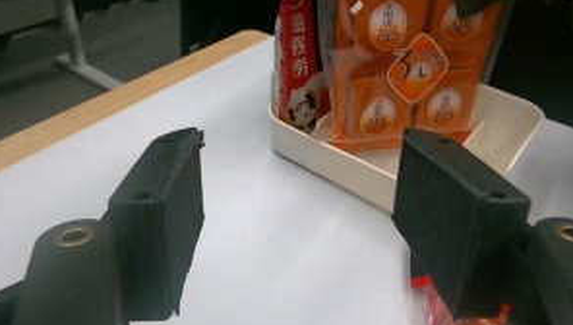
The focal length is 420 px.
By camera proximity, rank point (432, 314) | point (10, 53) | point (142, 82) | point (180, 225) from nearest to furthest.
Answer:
point (180, 225), point (432, 314), point (142, 82), point (10, 53)

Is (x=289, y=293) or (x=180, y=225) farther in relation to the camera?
(x=289, y=293)

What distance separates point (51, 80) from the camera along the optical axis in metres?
1.817

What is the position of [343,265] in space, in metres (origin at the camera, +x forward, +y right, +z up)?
(0.350, 0.048, -0.087)

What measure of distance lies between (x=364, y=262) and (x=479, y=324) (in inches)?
3.85

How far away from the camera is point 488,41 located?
380 mm

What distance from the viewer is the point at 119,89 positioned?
1.864ft

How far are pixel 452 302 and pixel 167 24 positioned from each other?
2550mm

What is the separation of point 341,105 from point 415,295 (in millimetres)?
175

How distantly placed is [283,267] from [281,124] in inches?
5.83

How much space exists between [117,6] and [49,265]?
9.178 ft

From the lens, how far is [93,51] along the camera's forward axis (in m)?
2.054

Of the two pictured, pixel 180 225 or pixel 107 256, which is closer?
pixel 107 256

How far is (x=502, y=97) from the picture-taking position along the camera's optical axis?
424 millimetres

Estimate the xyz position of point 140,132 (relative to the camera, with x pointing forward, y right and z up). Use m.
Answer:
(0.470, -0.165, 0.034)

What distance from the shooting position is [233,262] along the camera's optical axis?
342 millimetres

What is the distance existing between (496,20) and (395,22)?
0.095 meters

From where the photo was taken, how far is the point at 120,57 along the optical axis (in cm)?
203.2

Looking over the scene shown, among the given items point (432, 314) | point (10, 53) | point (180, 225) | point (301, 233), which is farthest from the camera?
point (10, 53)

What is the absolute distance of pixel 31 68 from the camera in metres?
1.880

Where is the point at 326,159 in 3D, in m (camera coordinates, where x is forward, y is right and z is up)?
(0.411, 0.038, 0.003)

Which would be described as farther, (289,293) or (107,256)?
(289,293)

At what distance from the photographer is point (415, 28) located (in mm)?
356
